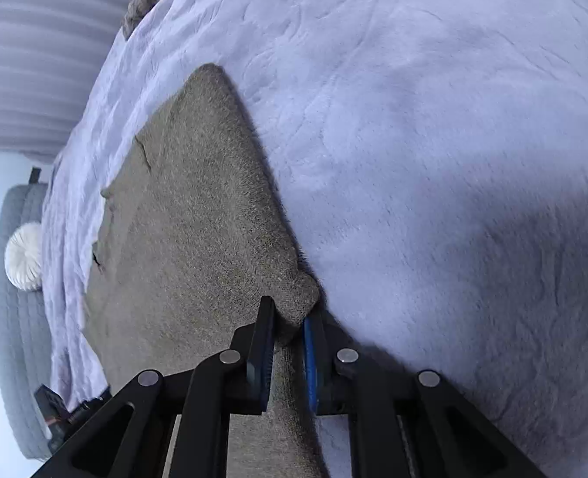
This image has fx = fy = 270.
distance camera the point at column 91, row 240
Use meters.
0.344 meters
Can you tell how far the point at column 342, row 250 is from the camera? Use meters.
0.089 meters
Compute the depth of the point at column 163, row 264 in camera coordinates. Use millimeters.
157 millimeters
